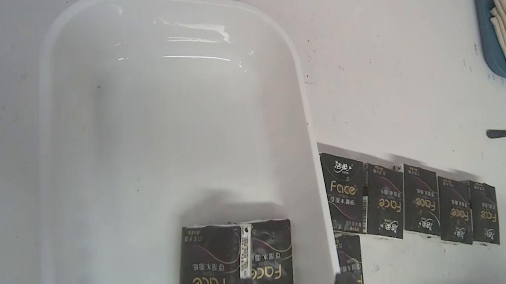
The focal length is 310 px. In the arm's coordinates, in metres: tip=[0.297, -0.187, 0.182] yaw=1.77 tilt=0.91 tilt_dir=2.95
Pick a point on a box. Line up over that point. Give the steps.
Box: at (343, 171)
Spot straight below the gripper: (178, 243)
Offset right in the image ≈ 0.147 m
Offset up in the image ≈ 0.055 m
Image right, in the arm's axes = (cos(yaw), sin(yaw)) = (cos(1.77), sin(1.77)) = (-0.198, 0.980)
Image up, in the arm's axes = (-sin(yaw), cos(yaw)) = (-0.980, -0.198)
Move = offset right × image right + offset up × image up = 0.147 × (-0.198, 0.980) + 0.055 × (-0.980, -0.198) = (-0.083, 0.133) m
New position = tip + move = (0.297, -0.187) + (-0.083, 0.133) = (0.214, -0.054) m
Distance to move = √((-0.083)² + 0.133²) = 0.157 m
Lined up already (within 0.02 m)? 0.157 ≥ 0.02, so no
